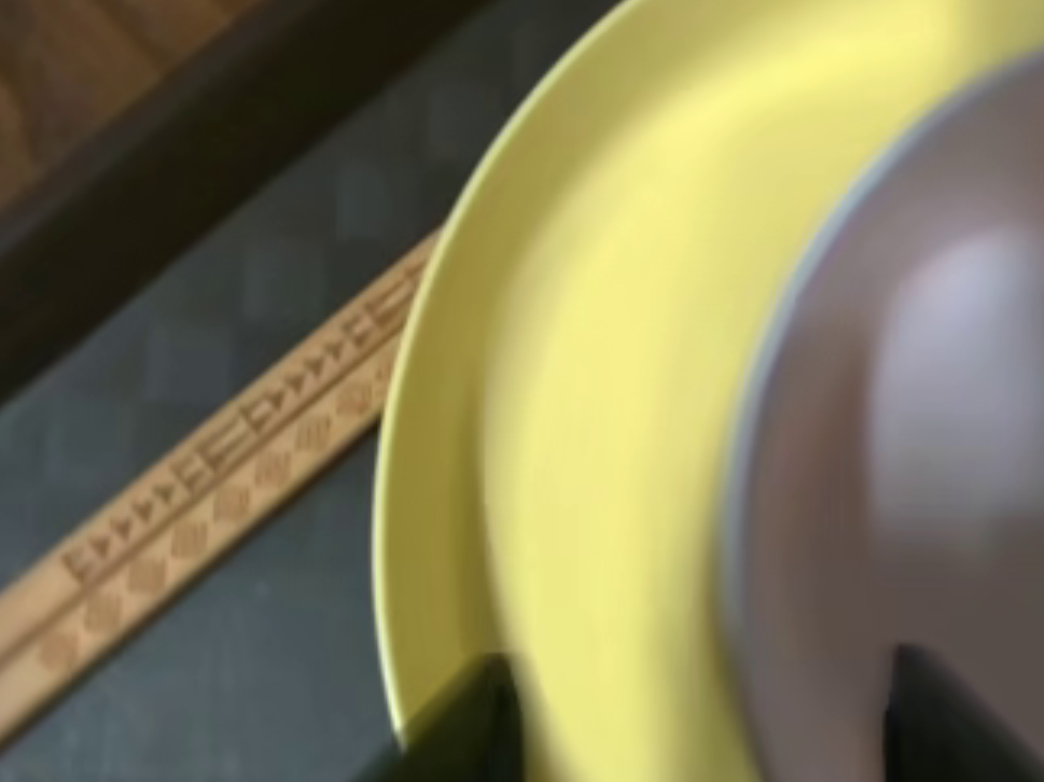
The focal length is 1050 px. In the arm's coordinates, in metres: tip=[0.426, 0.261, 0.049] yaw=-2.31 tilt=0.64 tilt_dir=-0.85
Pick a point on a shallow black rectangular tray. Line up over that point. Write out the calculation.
Shallow black rectangular tray: at (273, 179)
Spot straight below the gripper: (653, 688)
Gap right in the picture ~ -0.057 m
Gap up in the picture ~ 0.071 m
Picture right, in the arm's axes = (cos(yaw), sin(yaw)) = (cos(-2.31), sin(-2.31)) = (-0.674, -0.739)
Picture up, in the arm's axes = (-sin(yaw), cos(yaw)) = (0.739, -0.674)
Move = gap right * picture right + gap up * picture up = -0.057 * (-0.674, -0.739) + 0.071 * (0.739, -0.674) = (0.091, -0.006) m
Target = tip + move = (0.426, 0.261) + (0.091, -0.006) = (0.517, 0.255) m
Length of the move = sqrt(0.091**2 + (-0.006)**2) = 0.091 m
Lined up before moving (within 0.02 m)? 0.091 >= 0.02, so no
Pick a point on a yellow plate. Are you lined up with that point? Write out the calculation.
Yellow plate: at (680, 153)
Spot straight below the gripper: (653, 688)
Gap right in the picture ~ 0.003 m
Gap up in the picture ~ 0.074 m
Picture right, in the arm's axes = (cos(yaw), sin(yaw)) = (cos(-2.31), sin(-2.31)) = (-0.674, -0.739)
Picture up, in the arm's axes = (-sin(yaw), cos(yaw)) = (0.739, -0.674)
Move = gap right * picture right + gap up * picture up = 0.003 * (-0.674, -0.739) + 0.074 * (0.739, -0.674) = (0.053, -0.052) m
Target = tip + move = (0.426, 0.261) + (0.053, -0.052) = (0.479, 0.209) m
Length of the move = sqrt(0.053**2 + (-0.052)**2) = 0.074 m
Lined up (within 0.02 m)? 0.074 >= 0.02, so no
